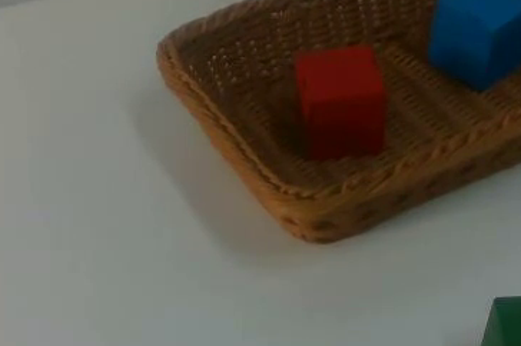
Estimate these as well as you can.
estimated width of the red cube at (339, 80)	5.0 cm
